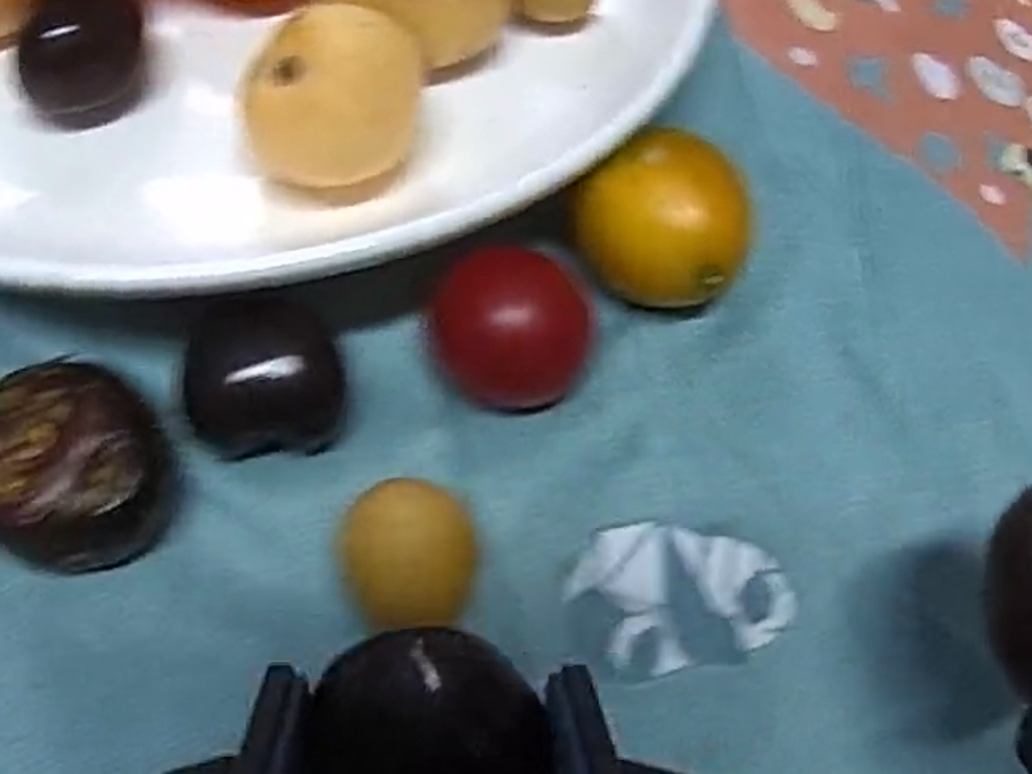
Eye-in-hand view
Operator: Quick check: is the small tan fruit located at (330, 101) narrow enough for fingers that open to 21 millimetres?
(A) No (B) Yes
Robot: (A)
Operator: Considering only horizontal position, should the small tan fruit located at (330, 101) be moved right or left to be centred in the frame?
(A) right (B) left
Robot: (A)
